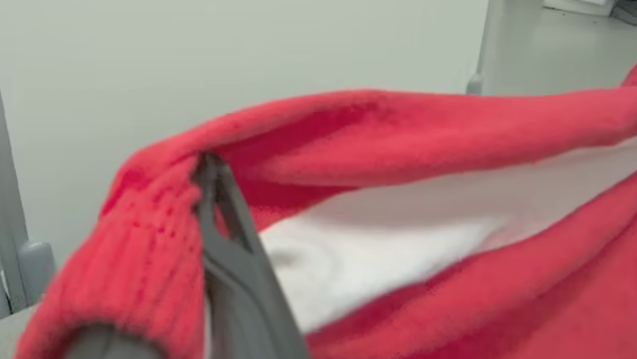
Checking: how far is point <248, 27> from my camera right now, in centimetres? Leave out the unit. 76.2
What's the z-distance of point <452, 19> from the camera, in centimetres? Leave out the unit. 110.5
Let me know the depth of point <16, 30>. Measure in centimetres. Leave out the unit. 53.0
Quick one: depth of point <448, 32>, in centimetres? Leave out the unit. 111.4
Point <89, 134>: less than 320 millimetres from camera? No.
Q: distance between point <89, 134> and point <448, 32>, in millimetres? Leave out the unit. 733
